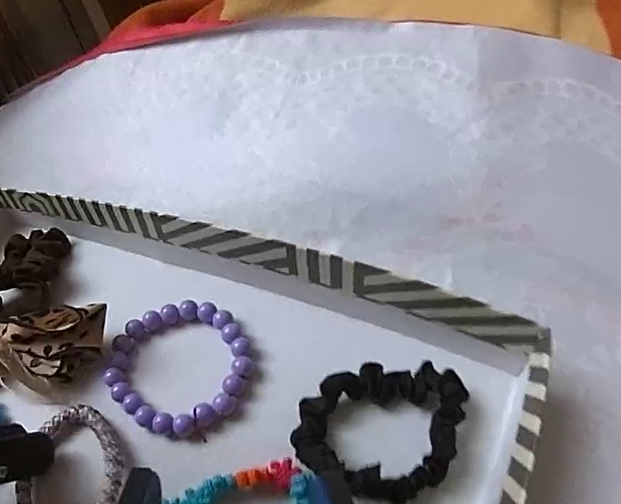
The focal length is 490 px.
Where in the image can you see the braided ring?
(73, 427)

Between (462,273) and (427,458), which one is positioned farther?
(462,273)

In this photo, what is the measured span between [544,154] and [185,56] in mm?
232

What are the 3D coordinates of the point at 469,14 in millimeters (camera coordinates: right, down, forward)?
(102, -151, 270)

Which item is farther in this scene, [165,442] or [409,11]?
[409,11]

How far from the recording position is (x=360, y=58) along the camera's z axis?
27.8cm

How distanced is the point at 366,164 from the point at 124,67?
0.654 feet

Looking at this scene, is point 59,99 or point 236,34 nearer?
point 236,34

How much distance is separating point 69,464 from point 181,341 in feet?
0.25

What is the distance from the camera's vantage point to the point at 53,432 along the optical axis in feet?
0.61

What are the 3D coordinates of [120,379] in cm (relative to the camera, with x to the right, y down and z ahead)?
(-8.4, 5.6, 20.1)

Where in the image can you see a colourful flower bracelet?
[205,499]

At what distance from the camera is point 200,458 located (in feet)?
0.58

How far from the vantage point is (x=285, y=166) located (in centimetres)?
26.1

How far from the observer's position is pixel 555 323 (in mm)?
208

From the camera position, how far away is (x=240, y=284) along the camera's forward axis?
236 mm

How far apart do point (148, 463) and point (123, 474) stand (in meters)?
0.01

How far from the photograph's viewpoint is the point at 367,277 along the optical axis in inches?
7.75

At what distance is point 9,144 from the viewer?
342mm
